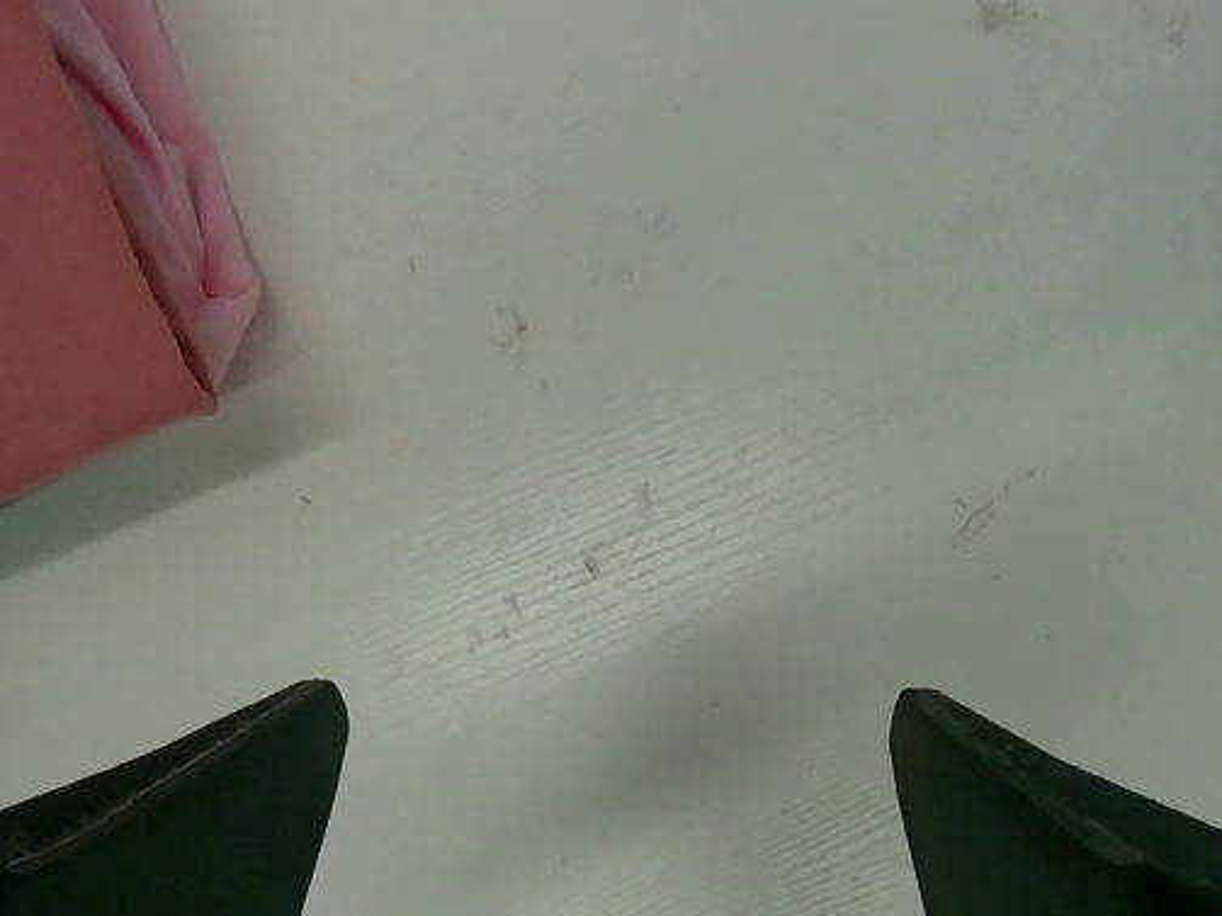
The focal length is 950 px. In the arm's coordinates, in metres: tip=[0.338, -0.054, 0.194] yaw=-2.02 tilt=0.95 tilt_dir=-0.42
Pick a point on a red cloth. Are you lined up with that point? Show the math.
Red cloth: pixel (32, 353)
Where the gripper would land if lowered vertically: (656, 685)
Gap right in the picture ≈ -0.179 m
Gap up in the picture ≈ 0.095 m
Picture right, in the arm's axes = (cos(yaw), sin(yaw)) = (cos(-2.02), sin(-2.02)) = (-0.434, -0.901)
Picture up, in the arm's axes = (-sin(yaw), cos(yaw)) = (0.901, -0.434)
Move = gap right × picture right + gap up × picture up = -0.179 × (-0.434, -0.901) + 0.095 × (0.901, -0.434) = (0.163, 0.120) m
New position = tip + move = (0.338, -0.054) + (0.163, 0.120) = (0.501, 0.066) m
Distance to move = √(0.163² + 0.120²) = 0.202 m
Lined up (within 0.02 m)? 0.202 ≥ 0.02, so no
